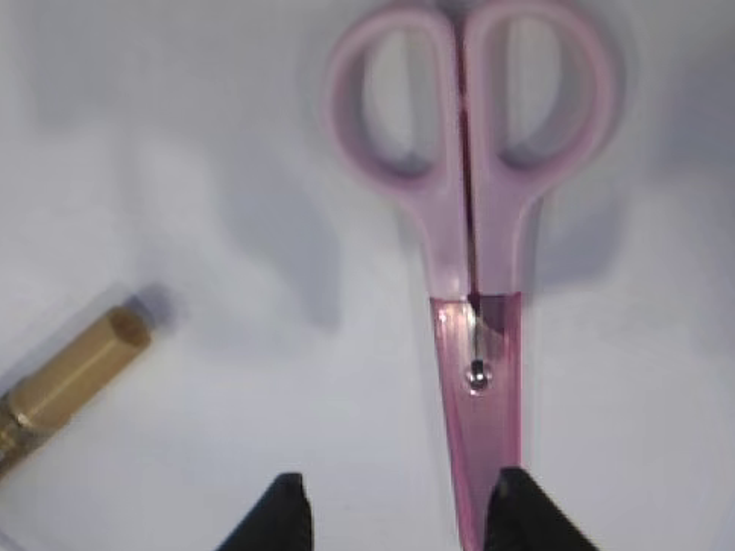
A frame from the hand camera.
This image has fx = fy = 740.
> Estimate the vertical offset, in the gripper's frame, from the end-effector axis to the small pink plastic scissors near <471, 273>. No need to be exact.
Up by 2 centimetres.
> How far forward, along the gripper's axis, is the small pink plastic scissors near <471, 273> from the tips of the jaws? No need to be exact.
Roughly 4 centimetres.
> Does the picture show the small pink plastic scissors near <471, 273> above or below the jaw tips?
Above.
